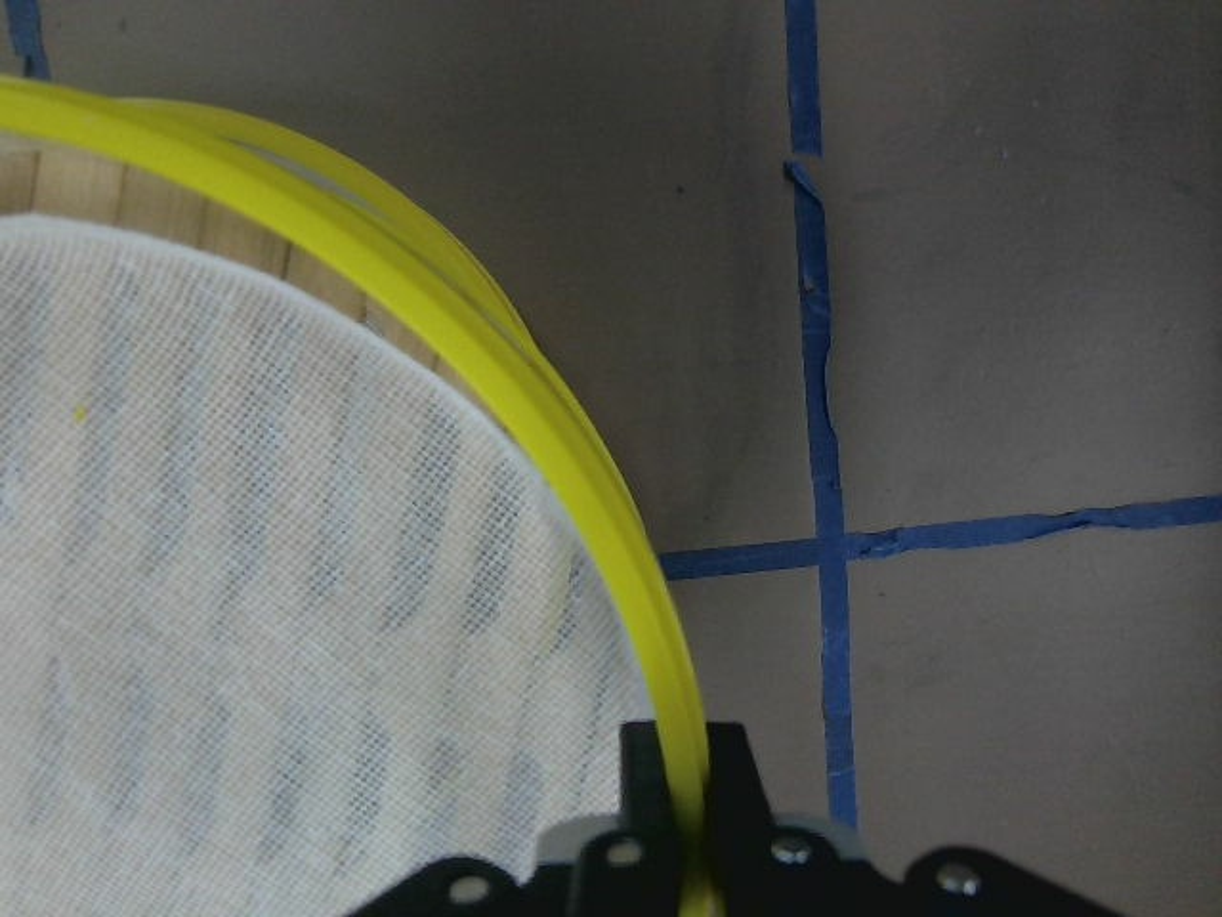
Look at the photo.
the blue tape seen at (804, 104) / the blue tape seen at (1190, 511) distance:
0.20 metres.
